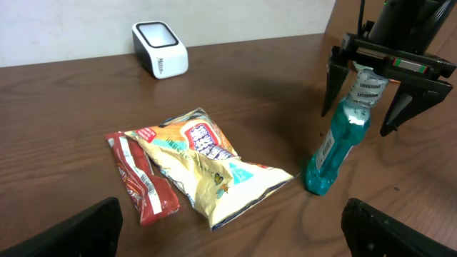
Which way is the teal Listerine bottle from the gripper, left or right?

right

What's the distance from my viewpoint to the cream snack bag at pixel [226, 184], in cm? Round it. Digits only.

24

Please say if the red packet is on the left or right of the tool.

left

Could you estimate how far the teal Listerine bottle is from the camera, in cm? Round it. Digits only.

25

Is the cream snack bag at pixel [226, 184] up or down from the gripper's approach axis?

down

